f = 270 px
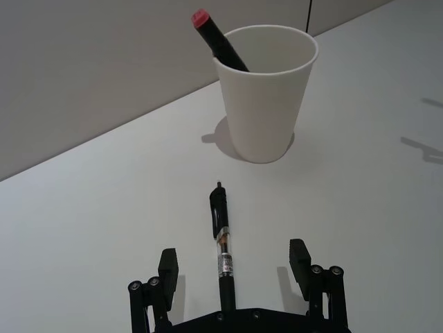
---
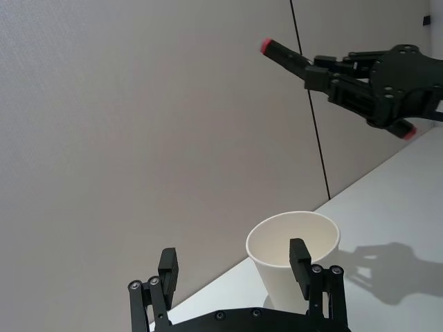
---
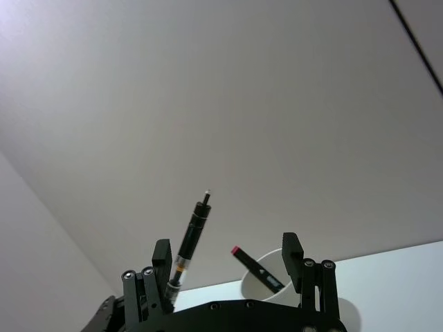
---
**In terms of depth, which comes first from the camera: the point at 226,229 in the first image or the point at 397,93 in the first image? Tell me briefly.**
Going with the point at 226,229 in the first image.

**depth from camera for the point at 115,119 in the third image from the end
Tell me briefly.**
34.0 cm, roughly.

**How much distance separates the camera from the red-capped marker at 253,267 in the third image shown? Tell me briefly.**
It's 35.4 cm away.

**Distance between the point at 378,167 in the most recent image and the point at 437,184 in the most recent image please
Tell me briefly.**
Straight line: 6.8 cm.

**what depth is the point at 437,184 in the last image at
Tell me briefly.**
Maybe 33.4 cm.

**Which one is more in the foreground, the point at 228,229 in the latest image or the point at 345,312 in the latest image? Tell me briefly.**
The nearer one is the point at 345,312 in the latest image.

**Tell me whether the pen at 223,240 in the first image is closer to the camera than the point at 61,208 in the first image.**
yes

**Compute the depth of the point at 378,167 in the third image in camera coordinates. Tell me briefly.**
The point at 378,167 in the third image sits about 35.6 cm away.

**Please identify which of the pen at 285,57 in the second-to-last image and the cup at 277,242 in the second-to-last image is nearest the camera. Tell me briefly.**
Should be the pen.

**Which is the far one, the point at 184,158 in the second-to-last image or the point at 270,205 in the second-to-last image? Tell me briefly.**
The point at 270,205 in the second-to-last image is further.

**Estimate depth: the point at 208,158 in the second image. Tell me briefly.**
Around 37.7 cm.

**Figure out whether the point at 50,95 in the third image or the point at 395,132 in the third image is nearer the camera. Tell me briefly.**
The point at 395,132 in the third image sits closer.

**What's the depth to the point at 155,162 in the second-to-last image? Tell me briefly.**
I'd estimate 33.9 cm.

